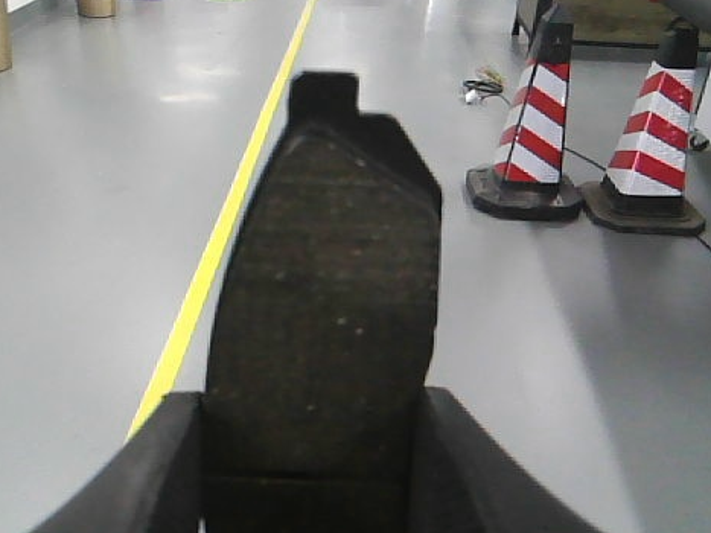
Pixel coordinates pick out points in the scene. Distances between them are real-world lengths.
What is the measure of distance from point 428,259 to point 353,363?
0.069 feet

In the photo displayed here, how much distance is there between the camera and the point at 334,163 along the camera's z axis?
12.2cm

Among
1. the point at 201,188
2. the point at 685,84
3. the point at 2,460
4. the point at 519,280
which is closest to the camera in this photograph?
the point at 2,460

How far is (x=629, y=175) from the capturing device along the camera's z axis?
2500mm

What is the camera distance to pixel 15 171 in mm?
2653

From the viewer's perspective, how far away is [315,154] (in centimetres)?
12.1

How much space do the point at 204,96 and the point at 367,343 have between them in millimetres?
3523

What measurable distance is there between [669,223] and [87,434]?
6.179 ft

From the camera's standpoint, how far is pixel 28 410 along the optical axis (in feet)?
5.21

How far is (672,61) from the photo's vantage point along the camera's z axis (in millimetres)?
2356

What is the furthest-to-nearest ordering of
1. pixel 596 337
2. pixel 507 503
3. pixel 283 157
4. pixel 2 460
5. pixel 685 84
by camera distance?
pixel 685 84, pixel 596 337, pixel 2 460, pixel 283 157, pixel 507 503

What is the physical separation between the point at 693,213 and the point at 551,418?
3.882ft

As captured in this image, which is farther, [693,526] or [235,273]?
[693,526]

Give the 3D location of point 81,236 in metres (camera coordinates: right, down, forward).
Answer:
(-0.841, -0.091, 2.263)

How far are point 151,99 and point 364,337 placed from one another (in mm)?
3498

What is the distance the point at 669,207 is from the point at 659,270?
0.35 metres

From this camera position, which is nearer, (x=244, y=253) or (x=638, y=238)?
(x=244, y=253)

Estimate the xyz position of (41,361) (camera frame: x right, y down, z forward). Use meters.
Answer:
(-0.736, 0.224, 1.731)

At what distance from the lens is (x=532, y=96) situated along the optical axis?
2465 millimetres

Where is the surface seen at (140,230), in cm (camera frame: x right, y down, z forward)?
(-67.0, -11.1, 231.0)

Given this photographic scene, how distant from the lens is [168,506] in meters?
0.09

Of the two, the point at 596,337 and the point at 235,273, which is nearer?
the point at 235,273

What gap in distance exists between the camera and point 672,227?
246.6 centimetres
